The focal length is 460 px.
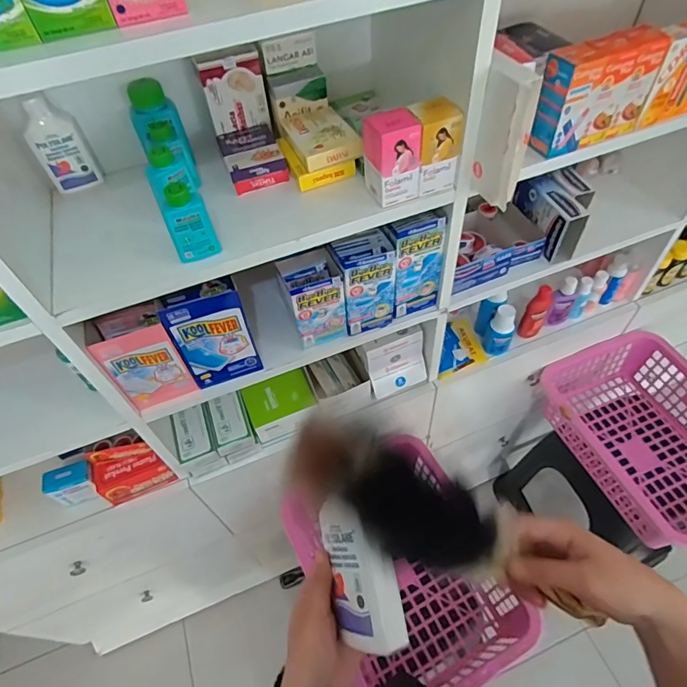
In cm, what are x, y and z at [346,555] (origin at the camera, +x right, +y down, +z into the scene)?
(0.3, 17.2, 37.1)

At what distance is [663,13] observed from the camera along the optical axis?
0.742m

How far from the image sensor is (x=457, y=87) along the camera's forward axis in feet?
1.579

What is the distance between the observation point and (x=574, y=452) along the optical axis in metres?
1.023

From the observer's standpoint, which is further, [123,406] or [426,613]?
[426,613]

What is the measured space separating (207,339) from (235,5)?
40.4cm

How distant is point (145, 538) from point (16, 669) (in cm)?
73.6

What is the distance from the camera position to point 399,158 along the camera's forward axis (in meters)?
0.504

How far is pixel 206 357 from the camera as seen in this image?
620 mm

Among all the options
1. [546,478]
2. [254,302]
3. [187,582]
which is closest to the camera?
[254,302]

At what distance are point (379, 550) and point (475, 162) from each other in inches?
16.98

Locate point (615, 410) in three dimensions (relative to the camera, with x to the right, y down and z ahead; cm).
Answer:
(64.1, 15.8, 107.5)

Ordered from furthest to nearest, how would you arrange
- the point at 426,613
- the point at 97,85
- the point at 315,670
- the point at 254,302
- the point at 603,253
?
the point at 603,253, the point at 426,613, the point at 254,302, the point at 97,85, the point at 315,670

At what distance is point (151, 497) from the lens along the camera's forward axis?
936 millimetres

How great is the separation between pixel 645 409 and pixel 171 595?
48.94 inches

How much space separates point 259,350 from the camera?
0.707 meters

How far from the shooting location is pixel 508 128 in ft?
1.520

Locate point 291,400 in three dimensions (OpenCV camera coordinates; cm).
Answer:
(-9.5, 10.4, 83.6)

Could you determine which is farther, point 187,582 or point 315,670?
point 187,582

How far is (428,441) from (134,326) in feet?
2.333

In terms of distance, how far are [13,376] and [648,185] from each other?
1.169 meters

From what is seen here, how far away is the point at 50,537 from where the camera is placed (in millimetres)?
836

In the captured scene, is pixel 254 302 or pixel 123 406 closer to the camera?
pixel 123 406
